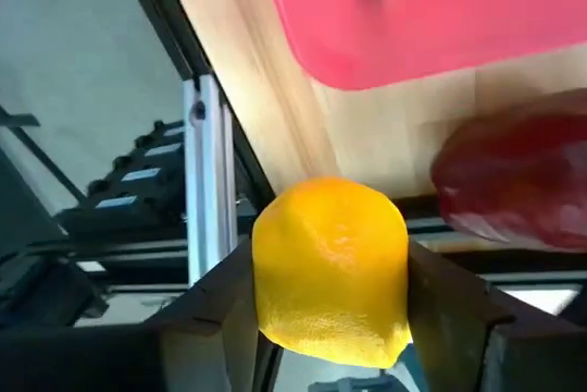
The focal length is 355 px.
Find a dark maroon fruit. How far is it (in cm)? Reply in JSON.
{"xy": [546, 169], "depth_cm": 13.7}
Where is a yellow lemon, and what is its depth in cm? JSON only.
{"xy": [328, 267], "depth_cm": 8.6}
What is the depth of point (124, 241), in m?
0.302
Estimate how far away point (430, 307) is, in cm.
8.2
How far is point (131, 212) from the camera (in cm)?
30.3
